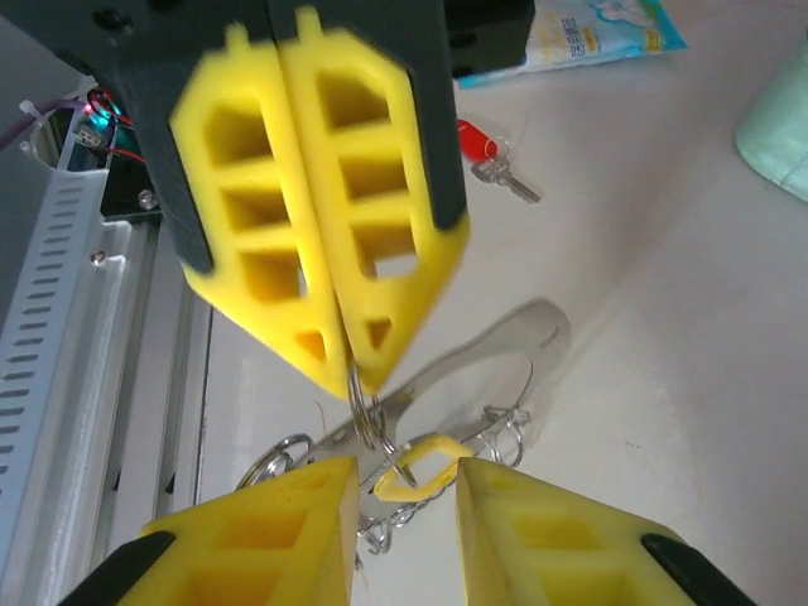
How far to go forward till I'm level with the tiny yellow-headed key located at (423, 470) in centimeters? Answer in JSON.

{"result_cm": 11.6}

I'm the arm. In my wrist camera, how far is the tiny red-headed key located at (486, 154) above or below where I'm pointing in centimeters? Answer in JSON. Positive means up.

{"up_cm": 0.8}

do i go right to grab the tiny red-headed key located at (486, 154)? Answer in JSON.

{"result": true}

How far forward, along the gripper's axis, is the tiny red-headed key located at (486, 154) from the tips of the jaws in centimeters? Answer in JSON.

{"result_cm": 29.4}

